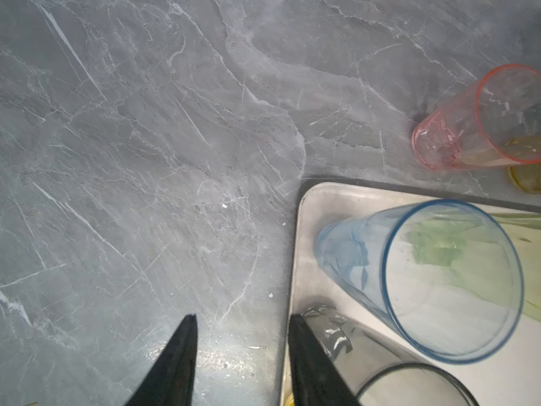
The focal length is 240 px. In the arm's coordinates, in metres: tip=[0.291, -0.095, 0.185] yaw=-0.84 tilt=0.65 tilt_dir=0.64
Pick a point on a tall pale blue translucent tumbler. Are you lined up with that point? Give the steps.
Tall pale blue translucent tumbler: pixel (379, 252)
Where the gripper would land if lowered vertically: (230, 270)
Error right in the picture: about 0.080 m
Error up in the picture: about 0.025 m
Picture right, in the arm's axes = (cos(yaw), sin(yaw)) = (cos(-0.84), sin(-0.84)) = (0.667, -0.745)
Picture up, in the arm's axes = (-sin(yaw), cos(yaw)) = (0.745, 0.667)
Move = error right * picture right + error up * picture up = 0.080 * (0.667, -0.745) + 0.025 * (0.745, 0.667) = (0.072, -0.043) m
Goal = tip + move = (0.291, -0.095) + (0.072, -0.043) = (0.363, -0.138) m
Length of the move = sqrt(0.072^2 + (-0.043)^2) = 0.084 m
Lined up (within 0.02 m)? 0.084 >= 0.02, so no
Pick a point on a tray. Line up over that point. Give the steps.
Tray: pixel (529, 370)
Where the gripper would land if lowered vertically: (230, 270)
Error right in the picture: about 0.336 m
Error up in the picture: about -0.105 m
Picture right, in the arm's axes = (cos(yaw), sin(yaw)) = (cos(-0.84), sin(-0.84)) = (0.667, -0.745)
Picture up, in the arm's axes = (-sin(yaw), cos(yaw)) = (0.745, 0.667)
Move = error right * picture right + error up * picture up = 0.336 * (0.667, -0.745) + (-0.105) * (0.745, 0.667) = (0.146, -0.320) m
Goal = tip + move = (0.291, -0.095) + (0.146, -0.320) = (0.437, -0.415) m
Length of the move = sqrt(0.146^2 + (-0.320)^2) = 0.352 m
Lined up before the move (within 0.02 m)? 0.352 >= 0.02, so no
